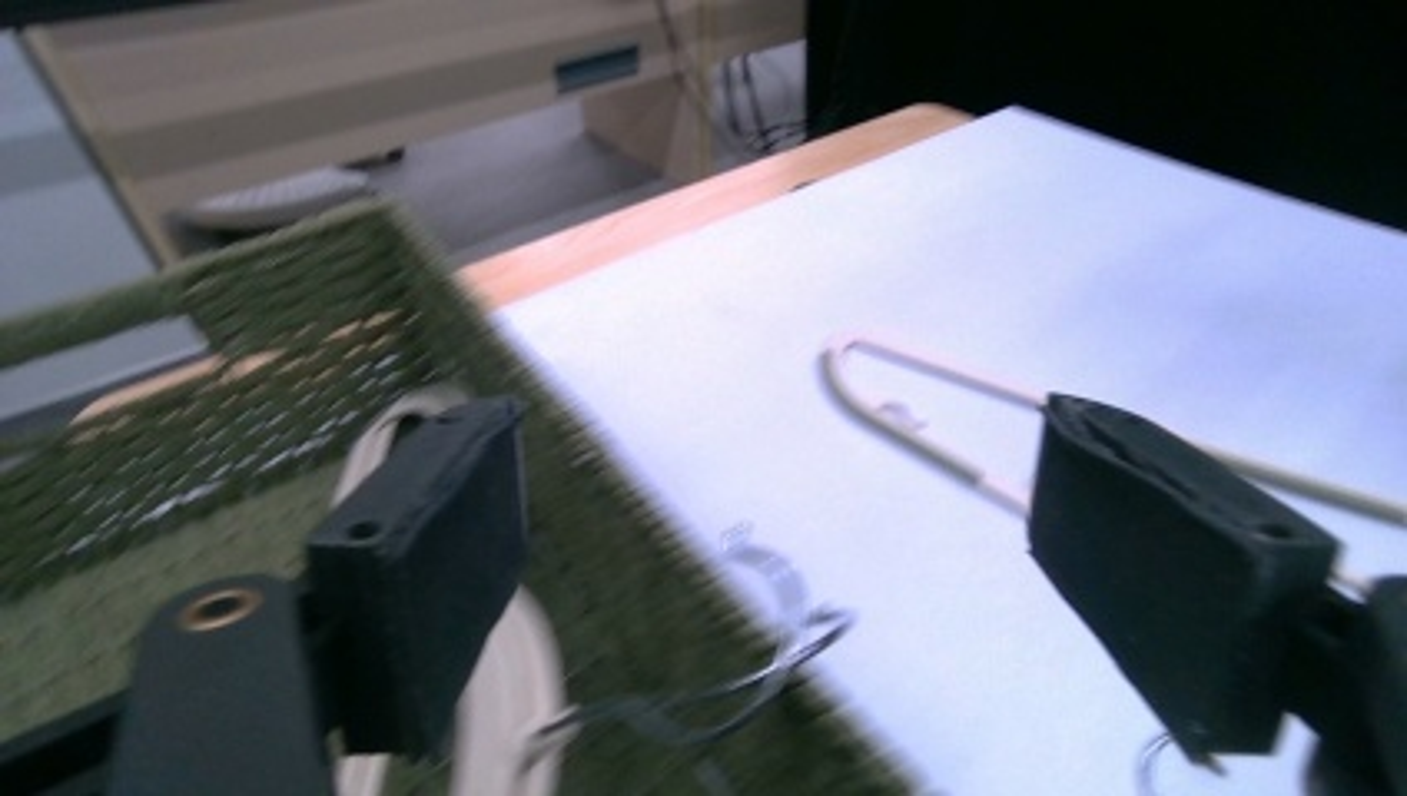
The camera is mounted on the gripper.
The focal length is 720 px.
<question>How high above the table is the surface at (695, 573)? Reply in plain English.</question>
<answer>It's 11.6 cm up.</answer>
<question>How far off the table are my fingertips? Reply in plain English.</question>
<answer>I'd estimate 18.4 cm.</answer>
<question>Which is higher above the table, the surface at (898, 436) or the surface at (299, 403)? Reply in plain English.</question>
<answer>It's the surface at (299, 403).</answer>
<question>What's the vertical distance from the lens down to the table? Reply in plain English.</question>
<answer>It's 26.5 cm up.</answer>
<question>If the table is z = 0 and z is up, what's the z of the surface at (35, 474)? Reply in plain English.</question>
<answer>Its height is 5.3 cm.</answer>
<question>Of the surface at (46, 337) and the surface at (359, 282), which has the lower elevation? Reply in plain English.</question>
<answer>The surface at (359, 282) is lower.</answer>
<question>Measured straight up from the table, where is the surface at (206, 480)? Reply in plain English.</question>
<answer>Its height is 1.9 cm.</answer>
